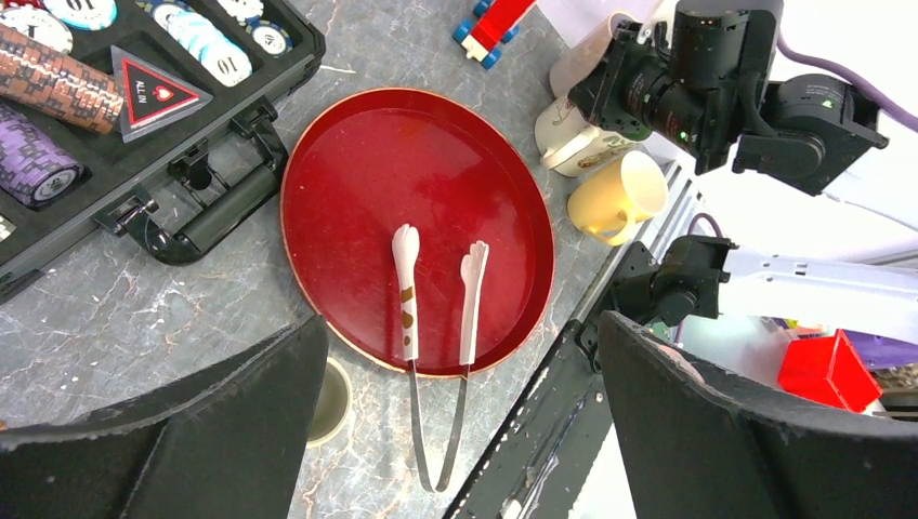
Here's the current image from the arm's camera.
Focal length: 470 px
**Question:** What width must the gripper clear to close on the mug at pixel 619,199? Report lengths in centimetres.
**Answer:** 7.8 cm.

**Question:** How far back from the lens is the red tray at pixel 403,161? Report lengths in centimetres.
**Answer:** 49.4 cm.

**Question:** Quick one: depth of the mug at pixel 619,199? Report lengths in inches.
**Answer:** 20.9 in.

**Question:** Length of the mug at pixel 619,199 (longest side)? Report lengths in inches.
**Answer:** 4.6 in.

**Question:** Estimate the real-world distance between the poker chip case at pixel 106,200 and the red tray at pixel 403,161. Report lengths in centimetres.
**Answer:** 26.2 cm.

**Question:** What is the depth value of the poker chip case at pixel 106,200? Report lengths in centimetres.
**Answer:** 30.6 cm.

